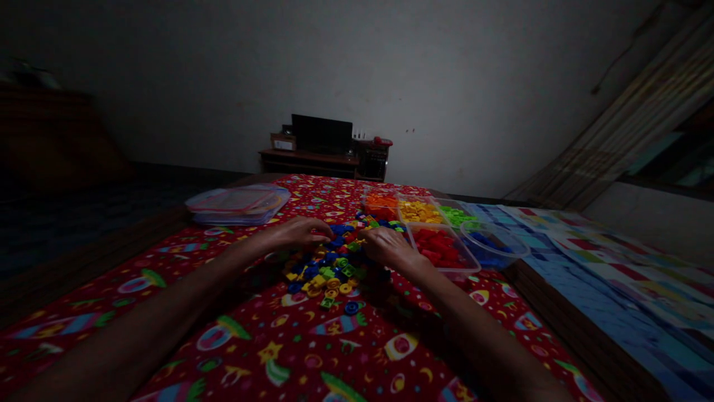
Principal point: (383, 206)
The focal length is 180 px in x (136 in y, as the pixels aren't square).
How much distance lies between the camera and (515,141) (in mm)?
1916

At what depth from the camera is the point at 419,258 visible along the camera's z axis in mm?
253

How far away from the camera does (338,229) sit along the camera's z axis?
1.315ft

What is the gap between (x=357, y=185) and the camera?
0.81 metres

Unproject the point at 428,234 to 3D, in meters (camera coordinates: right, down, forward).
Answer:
(0.112, 0.092, 0.436)

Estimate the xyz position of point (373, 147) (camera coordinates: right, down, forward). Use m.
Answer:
(-0.091, -0.709, 1.587)

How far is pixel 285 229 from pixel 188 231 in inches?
12.01

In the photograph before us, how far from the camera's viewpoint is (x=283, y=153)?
1384mm

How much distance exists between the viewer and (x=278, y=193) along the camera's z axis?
0.53 metres

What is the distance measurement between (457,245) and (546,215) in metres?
1.63

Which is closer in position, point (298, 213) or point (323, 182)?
point (298, 213)

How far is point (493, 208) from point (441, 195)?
913 mm

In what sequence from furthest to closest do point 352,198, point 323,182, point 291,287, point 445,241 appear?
point 323,182 → point 352,198 → point 445,241 → point 291,287

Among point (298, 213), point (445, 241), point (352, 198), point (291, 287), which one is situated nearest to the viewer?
point (291, 287)

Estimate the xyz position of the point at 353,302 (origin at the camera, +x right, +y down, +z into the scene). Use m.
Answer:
(-0.047, 0.199, 0.274)

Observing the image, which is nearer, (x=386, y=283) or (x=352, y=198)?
(x=386, y=283)

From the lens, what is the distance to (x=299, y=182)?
0.73m

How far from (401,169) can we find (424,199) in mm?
1343

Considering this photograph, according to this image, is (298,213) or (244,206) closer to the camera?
(244,206)

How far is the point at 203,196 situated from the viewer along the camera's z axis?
0.46 metres

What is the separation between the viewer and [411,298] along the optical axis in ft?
0.99

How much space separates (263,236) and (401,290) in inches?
10.06

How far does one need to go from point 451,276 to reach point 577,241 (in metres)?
1.45
